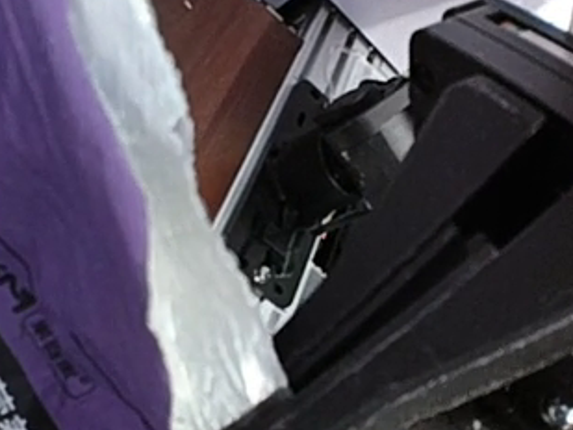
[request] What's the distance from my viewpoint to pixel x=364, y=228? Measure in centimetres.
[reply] about 9.5 cm
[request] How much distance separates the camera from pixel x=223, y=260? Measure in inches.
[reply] about 3.2 in
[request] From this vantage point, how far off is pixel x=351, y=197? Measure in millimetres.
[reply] about 444 mm
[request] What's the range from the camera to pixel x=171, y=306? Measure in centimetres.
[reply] about 8.0 cm
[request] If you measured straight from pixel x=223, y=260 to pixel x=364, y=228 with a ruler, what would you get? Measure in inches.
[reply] about 1.0 in
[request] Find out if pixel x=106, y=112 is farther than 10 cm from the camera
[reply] no
